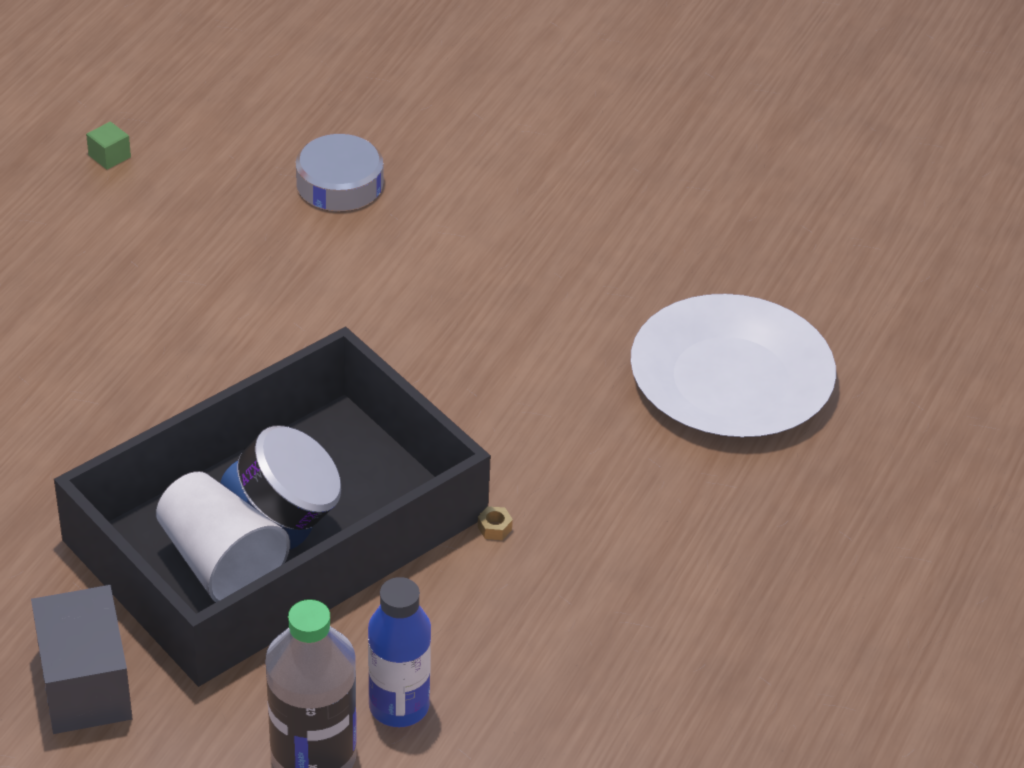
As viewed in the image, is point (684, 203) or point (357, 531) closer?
point (357, 531)

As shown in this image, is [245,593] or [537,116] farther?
[537,116]

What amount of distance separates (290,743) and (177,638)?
148mm

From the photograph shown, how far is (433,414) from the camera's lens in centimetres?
205.8

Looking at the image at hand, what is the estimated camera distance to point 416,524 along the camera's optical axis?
2.011 metres

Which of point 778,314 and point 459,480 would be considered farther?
point 778,314

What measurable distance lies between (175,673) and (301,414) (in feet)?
0.987

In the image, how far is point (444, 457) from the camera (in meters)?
2.074

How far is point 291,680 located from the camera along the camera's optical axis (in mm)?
1789

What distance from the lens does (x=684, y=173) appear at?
242.0 centimetres

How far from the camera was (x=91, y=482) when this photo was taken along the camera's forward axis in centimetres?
200.9

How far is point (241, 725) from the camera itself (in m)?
1.909

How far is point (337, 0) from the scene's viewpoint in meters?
2.607

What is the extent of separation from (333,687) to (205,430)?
0.357 metres

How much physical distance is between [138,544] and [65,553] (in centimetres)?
6.1

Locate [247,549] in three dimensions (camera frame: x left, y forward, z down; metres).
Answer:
(0.220, 2.017, 0.138)

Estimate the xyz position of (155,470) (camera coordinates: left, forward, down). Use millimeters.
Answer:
(302, 2056, 73)

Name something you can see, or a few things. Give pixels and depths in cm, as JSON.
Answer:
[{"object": "plate", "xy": [733, 365], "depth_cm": 221.8}, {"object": "can", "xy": [339, 172], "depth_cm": 234.6}]
